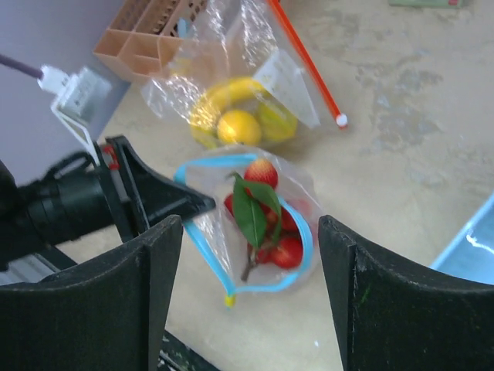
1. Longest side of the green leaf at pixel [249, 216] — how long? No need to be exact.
About 7 cm.
